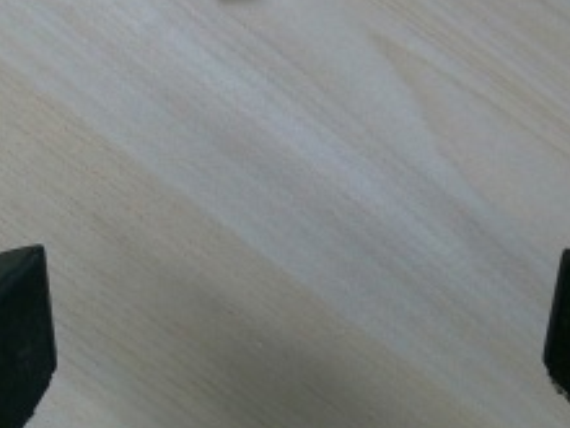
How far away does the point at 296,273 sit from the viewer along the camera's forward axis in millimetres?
145

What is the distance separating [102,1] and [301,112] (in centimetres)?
6.2

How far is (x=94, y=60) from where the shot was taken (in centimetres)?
14.7

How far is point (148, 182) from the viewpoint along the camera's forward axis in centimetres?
14.3

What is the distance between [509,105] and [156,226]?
10.4 centimetres

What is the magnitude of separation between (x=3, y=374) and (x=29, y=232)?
69 mm

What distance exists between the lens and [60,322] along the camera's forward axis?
13.3 centimetres

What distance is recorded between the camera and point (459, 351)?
5.84 inches

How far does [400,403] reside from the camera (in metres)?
0.143

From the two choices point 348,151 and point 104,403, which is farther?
point 348,151

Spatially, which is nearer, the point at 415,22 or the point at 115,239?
the point at 115,239

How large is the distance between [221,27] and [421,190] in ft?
0.230

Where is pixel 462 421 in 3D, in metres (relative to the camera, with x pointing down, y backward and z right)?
(0.053, -0.145, 0.045)

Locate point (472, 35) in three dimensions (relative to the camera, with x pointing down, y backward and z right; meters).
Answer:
(-0.051, -0.167, 0.054)

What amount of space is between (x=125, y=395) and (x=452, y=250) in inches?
3.63

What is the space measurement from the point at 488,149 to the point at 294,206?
0.189 ft

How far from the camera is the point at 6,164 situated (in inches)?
5.45

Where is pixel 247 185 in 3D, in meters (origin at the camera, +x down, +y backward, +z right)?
(-0.007, -0.147, -0.010)

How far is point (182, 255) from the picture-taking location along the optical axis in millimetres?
141

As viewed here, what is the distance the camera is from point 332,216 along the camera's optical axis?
15.0cm
